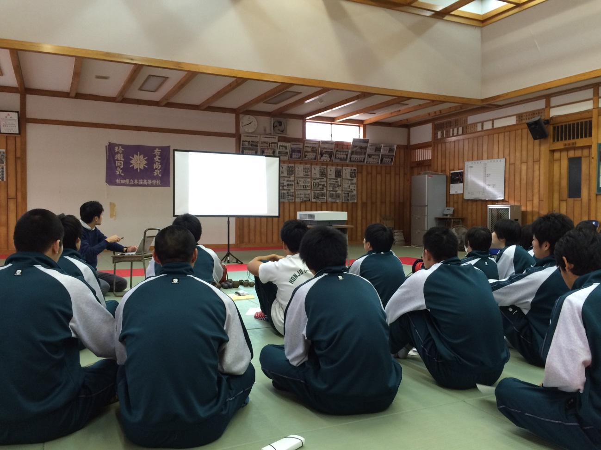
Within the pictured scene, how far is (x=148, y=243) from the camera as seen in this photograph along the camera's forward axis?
529 cm

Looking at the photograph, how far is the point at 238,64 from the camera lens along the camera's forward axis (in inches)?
257

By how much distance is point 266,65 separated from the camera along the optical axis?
6695 millimetres

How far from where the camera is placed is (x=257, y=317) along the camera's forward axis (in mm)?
4031

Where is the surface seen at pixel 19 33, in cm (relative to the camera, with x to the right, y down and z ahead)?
(-319, -218, 534)

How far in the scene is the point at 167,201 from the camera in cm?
966

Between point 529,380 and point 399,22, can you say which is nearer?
point 529,380

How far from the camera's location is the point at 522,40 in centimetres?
789

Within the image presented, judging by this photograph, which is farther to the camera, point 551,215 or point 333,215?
point 333,215

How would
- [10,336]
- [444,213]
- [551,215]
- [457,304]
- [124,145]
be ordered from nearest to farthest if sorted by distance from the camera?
[10,336] < [457,304] < [551,215] < [124,145] < [444,213]

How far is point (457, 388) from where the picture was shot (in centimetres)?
249

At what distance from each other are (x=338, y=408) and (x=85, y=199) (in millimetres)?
8178

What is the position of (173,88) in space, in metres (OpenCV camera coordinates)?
(-2.16, -2.32, 8.00)

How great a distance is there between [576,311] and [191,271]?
142 cm

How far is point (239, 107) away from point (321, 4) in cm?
340

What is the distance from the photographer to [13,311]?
5.47 ft

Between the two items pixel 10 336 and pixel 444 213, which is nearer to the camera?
pixel 10 336

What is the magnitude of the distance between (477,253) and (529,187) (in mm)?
6615

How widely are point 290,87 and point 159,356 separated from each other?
6.74 m

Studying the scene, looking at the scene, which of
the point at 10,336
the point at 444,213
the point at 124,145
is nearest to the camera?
the point at 10,336

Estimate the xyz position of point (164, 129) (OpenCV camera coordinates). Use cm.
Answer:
(-275, -193, 951)

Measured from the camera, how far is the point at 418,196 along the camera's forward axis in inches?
442

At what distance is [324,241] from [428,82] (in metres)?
6.58
